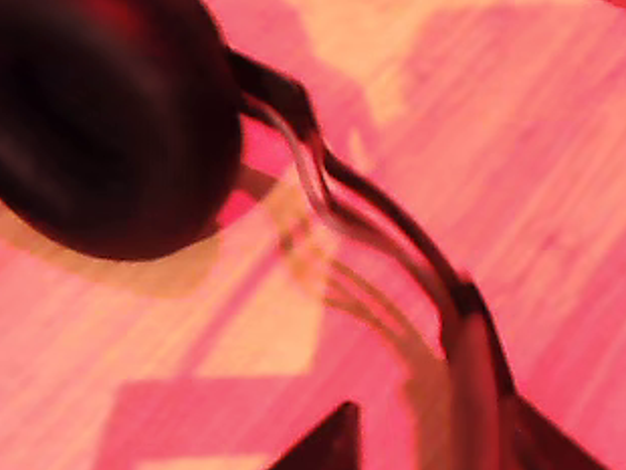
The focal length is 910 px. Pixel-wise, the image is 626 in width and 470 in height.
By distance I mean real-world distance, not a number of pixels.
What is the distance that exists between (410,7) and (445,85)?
1.34 inches

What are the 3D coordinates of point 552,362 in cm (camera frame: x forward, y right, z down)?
(19.5, 5.2, 2.8)

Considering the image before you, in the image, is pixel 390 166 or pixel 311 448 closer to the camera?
pixel 311 448

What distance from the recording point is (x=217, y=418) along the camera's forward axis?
195mm

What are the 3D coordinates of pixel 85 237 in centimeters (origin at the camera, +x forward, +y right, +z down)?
(20.8, -5.0, 0.0)

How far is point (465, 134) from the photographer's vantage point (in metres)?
0.236

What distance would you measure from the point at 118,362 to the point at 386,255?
6.4 cm

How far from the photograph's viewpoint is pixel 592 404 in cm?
18.9

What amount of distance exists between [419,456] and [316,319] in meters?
0.040

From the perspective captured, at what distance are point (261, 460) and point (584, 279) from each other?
8.4 cm

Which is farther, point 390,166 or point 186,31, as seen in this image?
point 390,166

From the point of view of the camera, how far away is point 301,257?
0.217 meters

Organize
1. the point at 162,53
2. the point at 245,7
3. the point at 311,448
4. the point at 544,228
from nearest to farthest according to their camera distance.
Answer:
the point at 311,448 → the point at 162,53 → the point at 544,228 → the point at 245,7

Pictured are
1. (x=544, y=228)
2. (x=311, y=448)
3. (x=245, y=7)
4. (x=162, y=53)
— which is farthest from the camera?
(x=245, y=7)

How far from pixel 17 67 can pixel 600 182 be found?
136 mm

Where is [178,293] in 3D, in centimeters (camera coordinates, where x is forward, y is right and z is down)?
(21.4, -3.1, 1.3)

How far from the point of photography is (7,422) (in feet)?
0.654

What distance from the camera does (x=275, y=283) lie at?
214 millimetres

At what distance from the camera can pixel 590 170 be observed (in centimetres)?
22.5

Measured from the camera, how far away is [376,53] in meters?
0.256

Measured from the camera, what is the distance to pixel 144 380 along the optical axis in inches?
7.96

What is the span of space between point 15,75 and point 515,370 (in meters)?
0.122

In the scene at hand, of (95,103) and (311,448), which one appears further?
(95,103)
